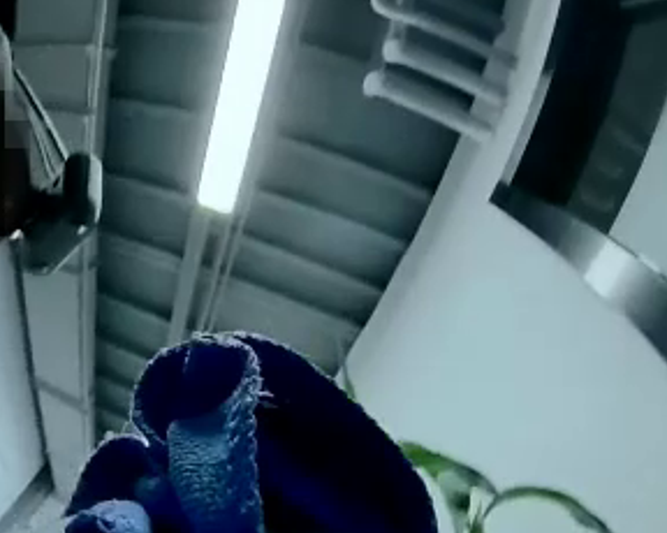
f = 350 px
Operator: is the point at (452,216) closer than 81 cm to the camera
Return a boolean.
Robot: false
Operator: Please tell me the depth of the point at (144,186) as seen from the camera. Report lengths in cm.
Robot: 195.8 cm
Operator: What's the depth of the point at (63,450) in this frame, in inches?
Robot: 104.0 in
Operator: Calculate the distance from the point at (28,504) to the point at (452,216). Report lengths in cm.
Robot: 527.2 cm
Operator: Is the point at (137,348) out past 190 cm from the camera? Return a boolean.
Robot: true
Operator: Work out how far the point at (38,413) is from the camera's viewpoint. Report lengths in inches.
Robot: 110.5 in
